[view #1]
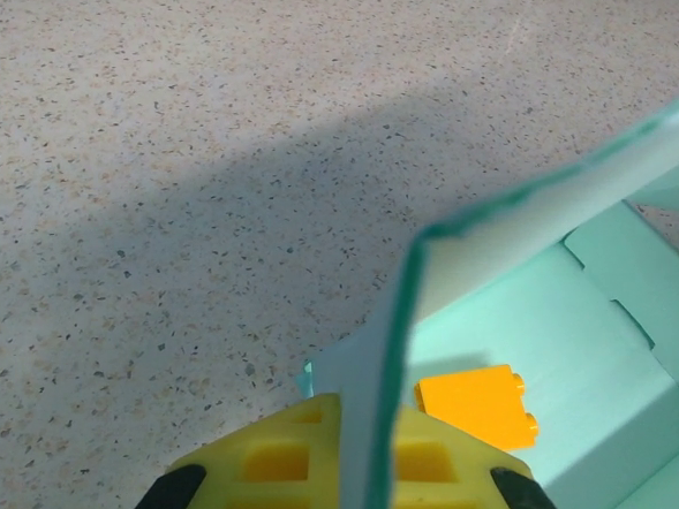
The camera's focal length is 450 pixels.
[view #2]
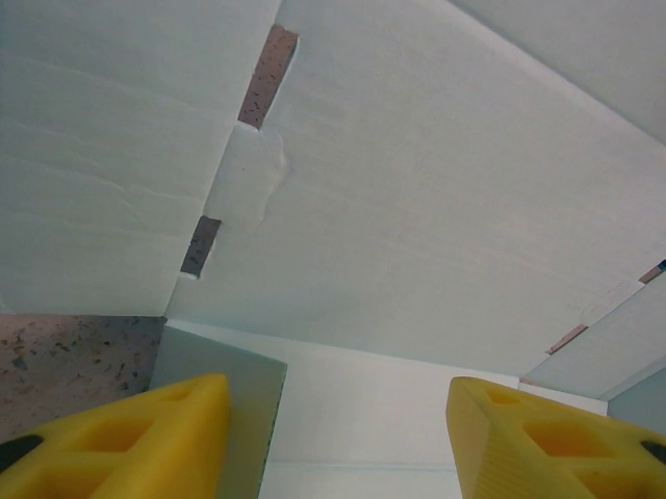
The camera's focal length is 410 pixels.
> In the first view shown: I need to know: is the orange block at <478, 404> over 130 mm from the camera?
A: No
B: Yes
B
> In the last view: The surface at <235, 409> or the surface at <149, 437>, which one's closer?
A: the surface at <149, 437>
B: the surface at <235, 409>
A
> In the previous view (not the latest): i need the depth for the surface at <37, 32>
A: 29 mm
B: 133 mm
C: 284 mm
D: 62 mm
C
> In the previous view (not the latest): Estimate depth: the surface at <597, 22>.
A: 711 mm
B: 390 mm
B
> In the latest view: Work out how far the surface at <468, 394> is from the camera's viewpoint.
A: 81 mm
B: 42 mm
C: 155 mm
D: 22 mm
A
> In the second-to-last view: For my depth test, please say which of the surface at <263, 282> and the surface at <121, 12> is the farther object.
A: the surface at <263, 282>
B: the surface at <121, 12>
B
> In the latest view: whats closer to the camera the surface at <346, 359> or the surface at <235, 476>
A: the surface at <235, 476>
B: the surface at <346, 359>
A
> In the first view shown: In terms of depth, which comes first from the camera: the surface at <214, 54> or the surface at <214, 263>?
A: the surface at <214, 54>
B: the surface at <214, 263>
B
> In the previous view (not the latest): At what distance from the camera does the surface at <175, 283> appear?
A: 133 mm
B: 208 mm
B
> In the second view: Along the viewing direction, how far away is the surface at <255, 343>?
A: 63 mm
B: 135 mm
B
